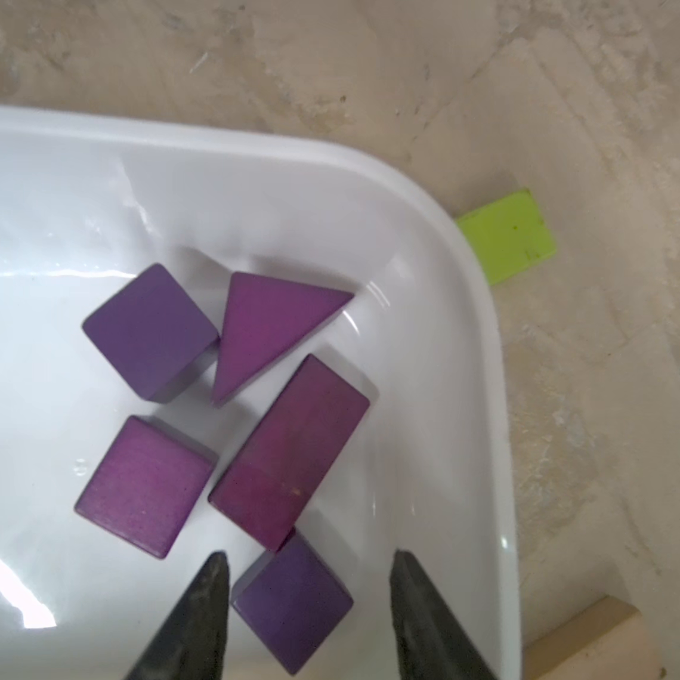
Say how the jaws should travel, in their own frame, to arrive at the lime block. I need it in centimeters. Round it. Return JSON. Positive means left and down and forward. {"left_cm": -8, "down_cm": -5, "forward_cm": 11}
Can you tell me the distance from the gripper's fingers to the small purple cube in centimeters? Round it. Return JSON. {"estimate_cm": 5}
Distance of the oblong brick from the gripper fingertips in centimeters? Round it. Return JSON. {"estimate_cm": 5}
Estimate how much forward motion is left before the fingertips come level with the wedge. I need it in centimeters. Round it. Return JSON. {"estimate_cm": 6}
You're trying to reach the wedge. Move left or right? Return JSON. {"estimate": "left"}
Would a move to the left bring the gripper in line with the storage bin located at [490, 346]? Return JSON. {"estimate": false}
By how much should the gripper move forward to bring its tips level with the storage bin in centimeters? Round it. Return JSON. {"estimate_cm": 3}
